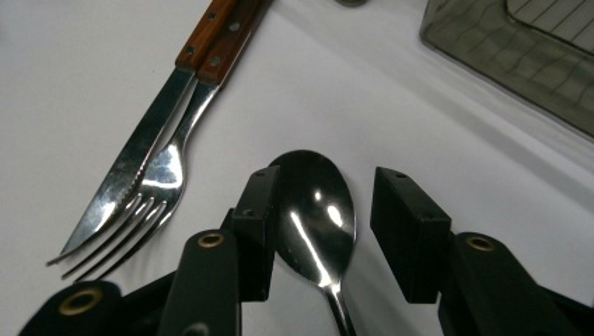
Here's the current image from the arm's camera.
Query: Compute the depth of the spot at pixel (335, 191) in camera coordinates.
Result: 11 cm
Query: Looking at this photo, what's the depth of the knife at (132, 174)?
Result: 14 cm
Query: I want the one farther from the camera, the spot at pixel (271, 228) or the fork at (164, 184).
Result: The fork at (164, 184)
Query: How far do you reckon the fork at (164, 184) is from the spot at pixel (301, 53)?
Result: 10 cm
